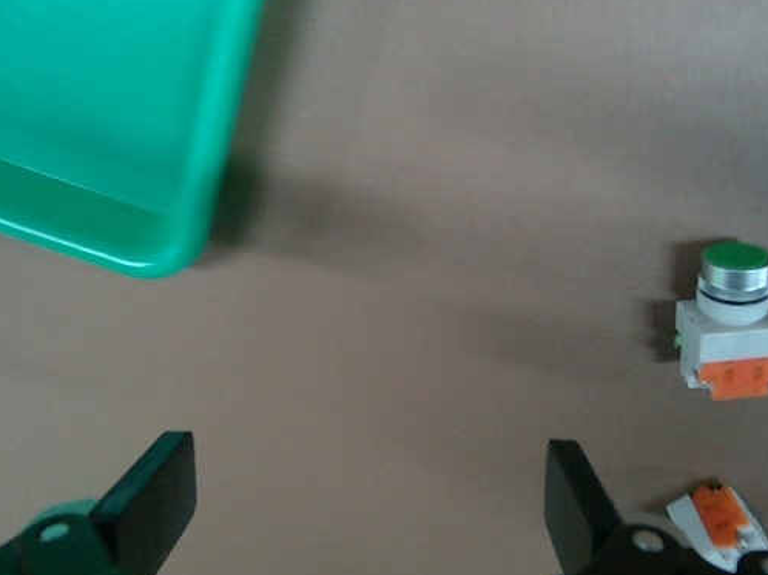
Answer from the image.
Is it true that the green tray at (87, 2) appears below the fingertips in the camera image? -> no
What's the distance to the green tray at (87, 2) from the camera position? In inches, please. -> approximately 9.1in
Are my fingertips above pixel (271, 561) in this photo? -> yes
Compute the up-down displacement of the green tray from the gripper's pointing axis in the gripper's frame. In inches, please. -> 5.9in up
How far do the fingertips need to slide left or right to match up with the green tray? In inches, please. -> 4.5in to the left
